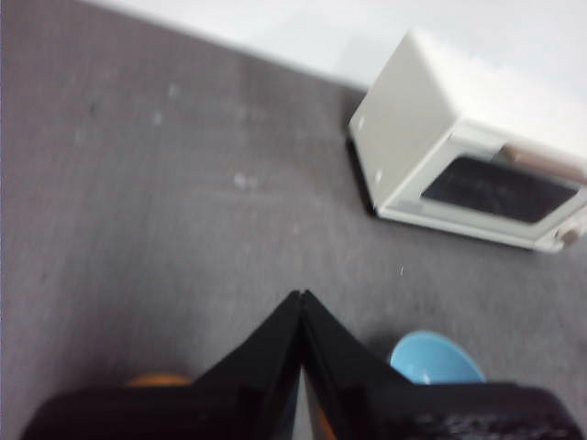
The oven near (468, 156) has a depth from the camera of 0.496 meters.
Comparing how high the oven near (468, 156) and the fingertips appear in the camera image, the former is higher.
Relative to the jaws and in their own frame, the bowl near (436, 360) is 0.142 meters to the right, 0.222 meters down and 0.256 meters forward.
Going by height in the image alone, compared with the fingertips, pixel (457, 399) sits lower.
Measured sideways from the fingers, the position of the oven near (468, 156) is 0.198 meters to the right.
